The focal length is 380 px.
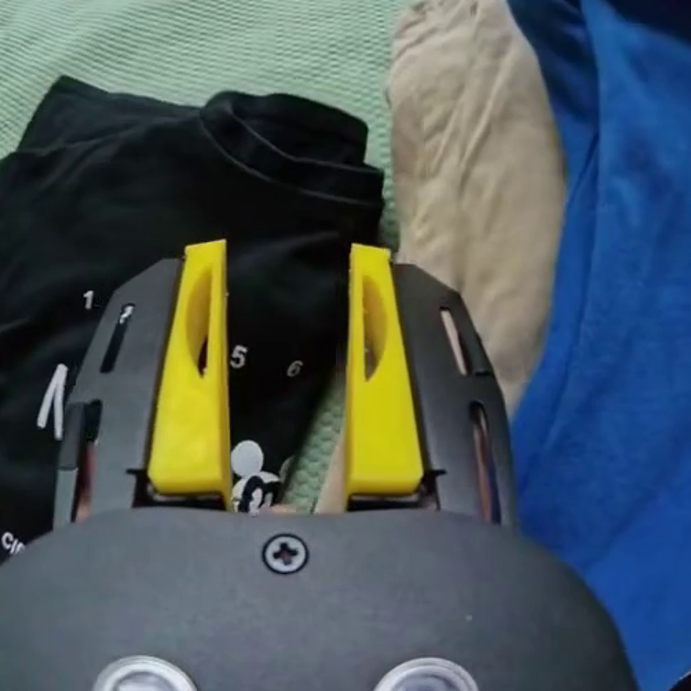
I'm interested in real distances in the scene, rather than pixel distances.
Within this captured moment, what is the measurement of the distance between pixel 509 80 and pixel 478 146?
2.9 cm

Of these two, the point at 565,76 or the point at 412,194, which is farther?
the point at 412,194

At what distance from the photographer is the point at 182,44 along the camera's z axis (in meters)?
0.237

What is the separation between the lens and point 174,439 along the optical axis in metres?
0.066

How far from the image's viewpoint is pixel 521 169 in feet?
0.369

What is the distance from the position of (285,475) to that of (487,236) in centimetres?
15.9

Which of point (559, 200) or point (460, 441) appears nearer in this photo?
point (460, 441)

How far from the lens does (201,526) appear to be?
0.051m

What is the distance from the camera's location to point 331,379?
21.2cm

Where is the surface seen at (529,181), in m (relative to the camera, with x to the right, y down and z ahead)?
(0.062, -0.051, 0.111)

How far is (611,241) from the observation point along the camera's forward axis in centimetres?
8.3

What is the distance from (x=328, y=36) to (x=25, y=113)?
28.8 cm

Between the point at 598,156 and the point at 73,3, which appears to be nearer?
the point at 598,156

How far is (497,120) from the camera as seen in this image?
117 mm

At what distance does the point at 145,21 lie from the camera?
9.35 inches

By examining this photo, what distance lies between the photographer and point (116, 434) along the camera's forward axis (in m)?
0.064

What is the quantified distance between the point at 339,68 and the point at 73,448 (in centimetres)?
28.5

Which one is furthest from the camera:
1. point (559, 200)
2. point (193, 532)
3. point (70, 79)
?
point (70, 79)

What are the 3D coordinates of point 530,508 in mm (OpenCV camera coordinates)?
(47, 43, 90)

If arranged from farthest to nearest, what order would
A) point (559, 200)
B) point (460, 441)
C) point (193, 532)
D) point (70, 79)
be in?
point (70, 79) → point (559, 200) → point (460, 441) → point (193, 532)

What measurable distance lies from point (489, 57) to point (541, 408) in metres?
0.129

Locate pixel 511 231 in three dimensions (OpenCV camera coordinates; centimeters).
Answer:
(5.4, -3.4, 11.5)

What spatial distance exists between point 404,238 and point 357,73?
0.518ft
